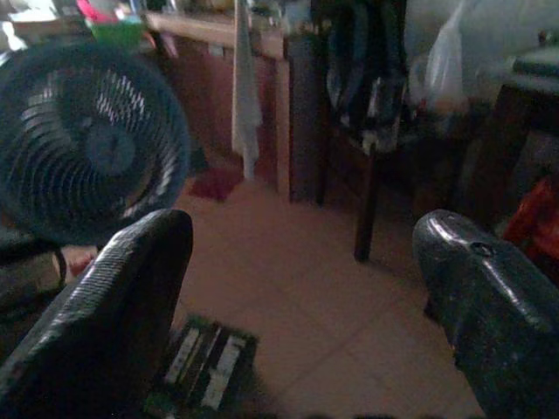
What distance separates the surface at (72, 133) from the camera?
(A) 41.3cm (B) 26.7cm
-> A
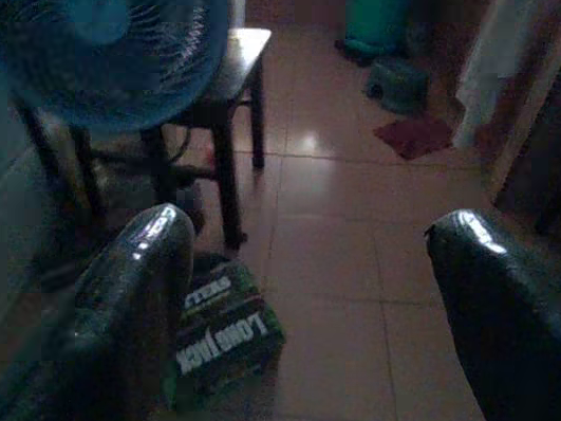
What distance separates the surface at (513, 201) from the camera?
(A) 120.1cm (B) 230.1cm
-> A
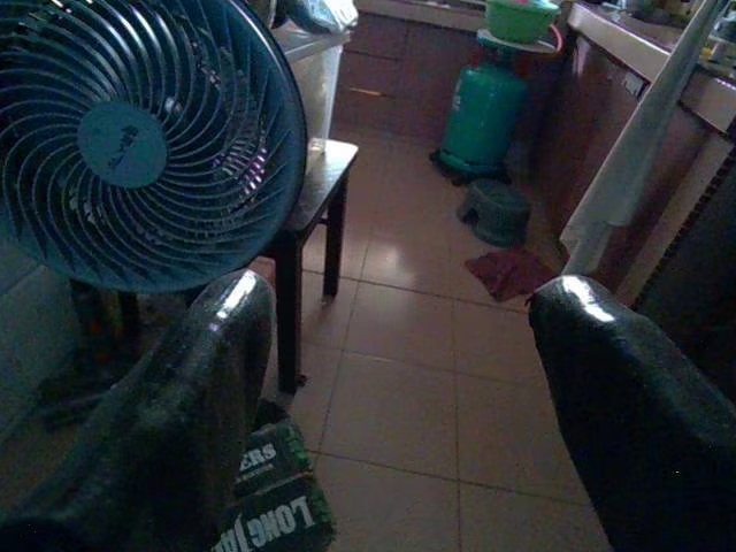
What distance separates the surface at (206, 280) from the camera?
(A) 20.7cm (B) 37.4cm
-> B
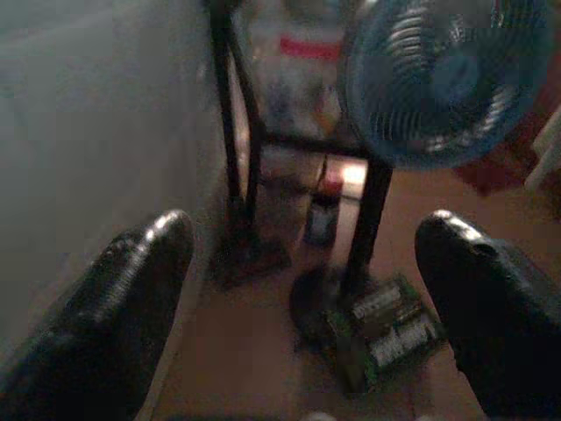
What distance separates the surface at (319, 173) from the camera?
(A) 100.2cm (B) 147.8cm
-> A
